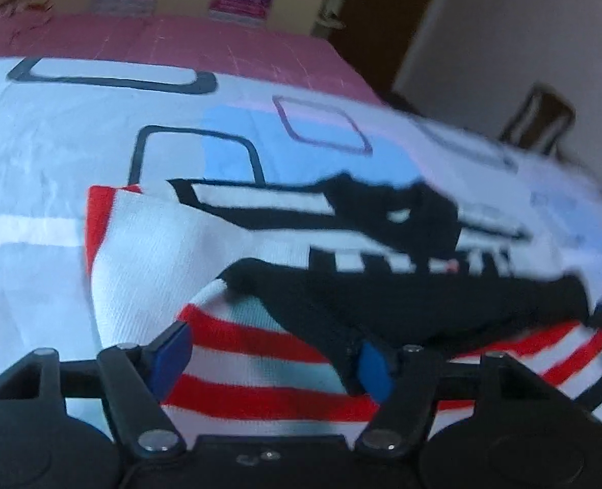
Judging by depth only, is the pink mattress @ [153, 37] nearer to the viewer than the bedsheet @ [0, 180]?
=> no
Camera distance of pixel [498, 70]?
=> 232.3 centimeters
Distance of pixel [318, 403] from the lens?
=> 16.1 centimeters
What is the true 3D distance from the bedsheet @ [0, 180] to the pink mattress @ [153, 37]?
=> 131.2 centimeters
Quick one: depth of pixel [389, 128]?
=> 50.7 centimeters
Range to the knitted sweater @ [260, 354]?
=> 16.8 centimeters
